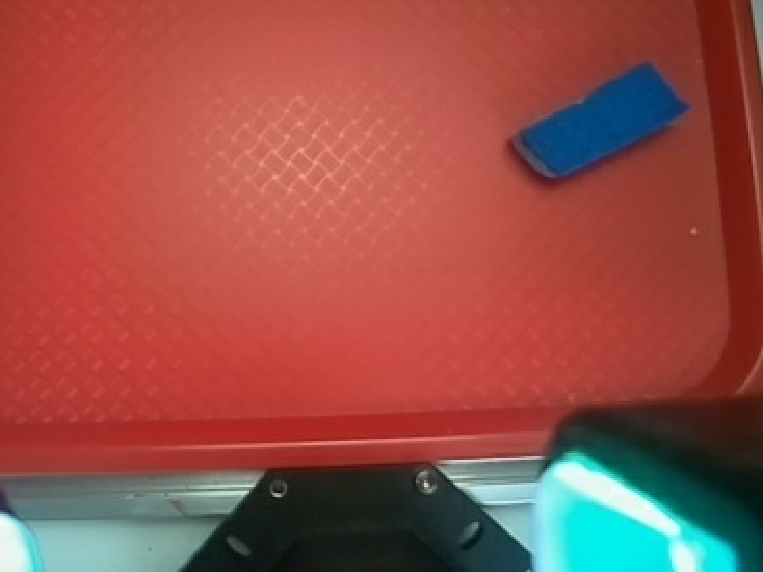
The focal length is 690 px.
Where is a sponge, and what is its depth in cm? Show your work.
Location: (635, 105)
Opposite edges: (586, 99), (615, 152)
Size in pixels = √((615 − 586)² + (152 − 99)²) = 60 px
Real size ≈ 2.7 cm
Distance from the camera = focal length × real size / size in pixels = 690 × 2.7 / 60 = 31.1 cm
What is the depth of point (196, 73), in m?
0.31
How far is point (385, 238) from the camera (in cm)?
30.2
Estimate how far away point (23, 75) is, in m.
0.30
